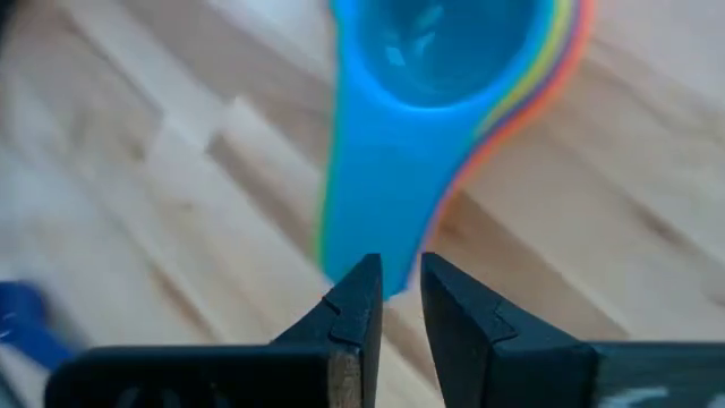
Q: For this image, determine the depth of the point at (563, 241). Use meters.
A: I'd say 0.163 meters.
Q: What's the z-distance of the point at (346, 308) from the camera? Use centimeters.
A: 7.0 centimeters.
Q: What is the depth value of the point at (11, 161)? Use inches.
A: The camera is 12.3 inches from the point at (11, 161).
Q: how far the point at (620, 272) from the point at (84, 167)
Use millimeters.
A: Around 353 millimeters.
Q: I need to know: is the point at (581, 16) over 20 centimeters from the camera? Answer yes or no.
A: no
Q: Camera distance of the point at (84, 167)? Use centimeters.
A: That's 27.8 centimeters.
